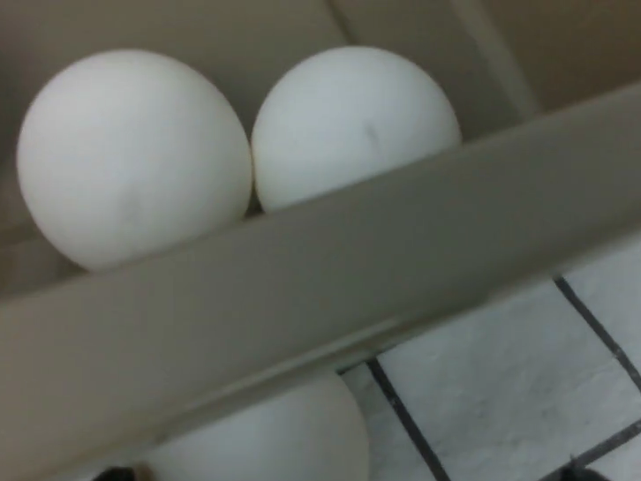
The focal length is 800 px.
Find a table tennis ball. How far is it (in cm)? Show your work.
Position in the image: (132, 144)
Endpoints: (22, 189), (234, 114)
Apparent span = √((234 - 22)² + (189 - 114)²) = 225 px
True span ≈ 3.7 cm
Distance = focal length · true span / apparent span = 800 · 3.7 / 225 = 13.2 cm
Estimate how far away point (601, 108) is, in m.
0.079
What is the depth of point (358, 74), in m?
0.132
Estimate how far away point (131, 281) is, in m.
0.064
